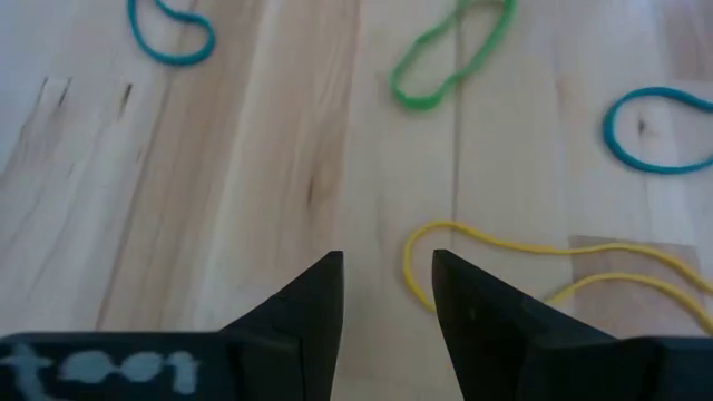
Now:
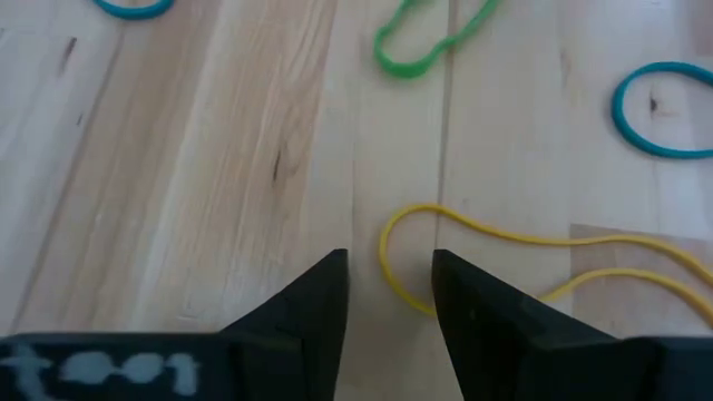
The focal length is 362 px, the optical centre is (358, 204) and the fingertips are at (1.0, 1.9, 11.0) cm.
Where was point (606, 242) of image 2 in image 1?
[603, 250]
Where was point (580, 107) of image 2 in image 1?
[576, 130]
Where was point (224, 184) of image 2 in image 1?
[266, 208]
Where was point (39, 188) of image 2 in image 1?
[108, 217]
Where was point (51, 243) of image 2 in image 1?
[121, 263]
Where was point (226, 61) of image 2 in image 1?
[262, 100]
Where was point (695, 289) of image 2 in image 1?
[686, 291]
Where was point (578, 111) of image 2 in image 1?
[574, 134]
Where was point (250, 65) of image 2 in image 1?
[283, 103]
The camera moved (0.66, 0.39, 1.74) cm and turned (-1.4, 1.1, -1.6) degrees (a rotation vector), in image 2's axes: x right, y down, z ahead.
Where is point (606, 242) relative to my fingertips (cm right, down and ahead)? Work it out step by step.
Same point in image 1: (603, 250)
Lens distortion: small
With the camera's turn undone = (603, 250) rotated by (1.4, -1.1, 1.6) degrees = (591, 247)
Parallax in x = 591 - 606 = -15 px
Pixels from centre = 591 - 358 = 233 px
Depth = (focal length * move right - pixels from centre * move ahead) / parallax = (362 * 0.66 - 233 * 1.74) / (-15) = (238.92 - 405.42) / (-15) = -166.5 / (-15) = 11.1 cm
Right of the camera = (x - centre x) * depth / focal length = (606 - 358) * 11.1 / 362 = 7.6 cm
Down from the camera = (y - centre y) * depth / focal length = (242 - 204) * 11.1 / 362 = 1.2 cm
Offset = (right, down, depth) - fingertips = (7.6, 1.2, 11.1) - (1.0, 1.9, 11.0) = (6.6, -0.7, 0.1) cm
Would closing now pinch that exact spot? no
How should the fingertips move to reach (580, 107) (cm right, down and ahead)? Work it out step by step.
Same point in image 1: (576, 130)
Lens distortion: small
With the camera's turn undone = (576, 130) rotated by (1.4, -1.1, 1.6) degrees = (570, 128)
Parallax in y = 128 - 107 = 21 px
Pixels from centre = 128 - 204 = -76 px
Depth = (focal length * move down - pixels from centre * move ahead) / parallax = (362 * 0.39 - (-76) * 1.74) / 21 = (141.18 - (-132.24)) / 21 = 273.42 / 21 = 13.0 cm
Right of the camera = (x - centre x) * depth / focal length = (580 - 358) * 13.0 / 362 = 8.0 cm
Down from the camera = (y - centre y) * depth / focal length = (107 - 204) * 13.0 / 362 = -3.5 cm
Offset = (right, down, depth) - fingertips = (8.0, -3.5, 13.0) - (1.0, 1.9, 11.0) = (7.0, -5.4, 2.0) cm
Would closing now pinch that exact spot? no
